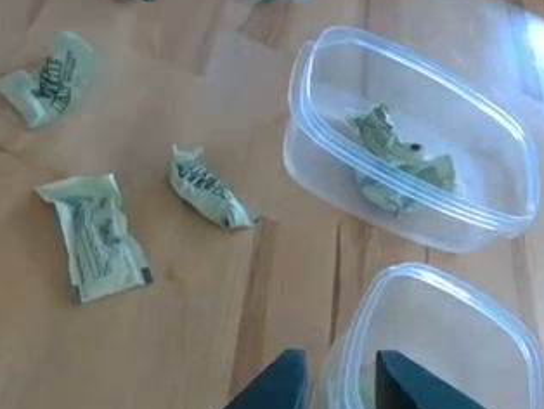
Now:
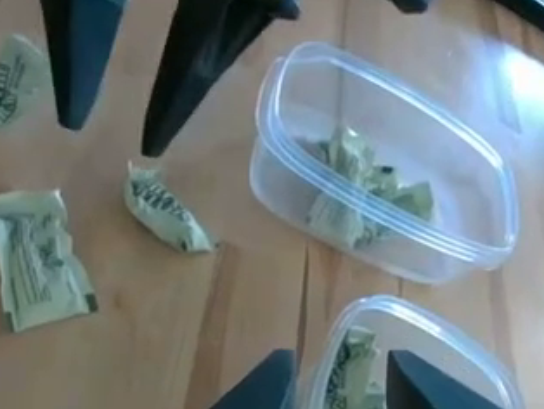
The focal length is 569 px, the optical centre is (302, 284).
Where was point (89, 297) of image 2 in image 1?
[144, 270]
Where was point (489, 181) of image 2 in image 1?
[512, 152]
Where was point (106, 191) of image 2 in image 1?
[154, 173]
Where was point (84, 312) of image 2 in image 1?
[140, 284]
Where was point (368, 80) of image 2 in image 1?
[392, 59]
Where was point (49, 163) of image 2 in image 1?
[102, 150]
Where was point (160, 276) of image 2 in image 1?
[206, 250]
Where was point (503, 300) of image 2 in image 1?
[526, 266]
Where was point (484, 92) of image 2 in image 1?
[506, 63]
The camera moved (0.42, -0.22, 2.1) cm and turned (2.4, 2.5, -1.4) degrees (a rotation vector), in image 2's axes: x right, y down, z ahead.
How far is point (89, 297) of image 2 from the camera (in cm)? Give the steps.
Match in image 1: (144, 270)
Lens distortion: small
Without the rotation = (144, 270) rotated by (-2.4, -2.5, 1.4) degrees = (117, 290)
Disparity in x = 117 - 89 = 28 px
Pixels from centre = 117 - 302 = -185 px
Depth = (focal length * move right - pixels from centre * move ahead) / disparity = (569 * 0.42 - (-185) * 2.1) / 28 = (238.98 - (-388.5)) / 28 = 627.48 / 28 = 22.4 cm
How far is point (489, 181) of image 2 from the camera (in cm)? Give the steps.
Match in image 1: (512, 152)
Lens distortion: small
Without the rotation = (512, 152) rotated by (-2.4, -2.5, 1.4) degrees = (485, 183)
Disparity in x = 485 - 489 = -4 px, too small to triangulate
Depth ≈ 32.6 cm
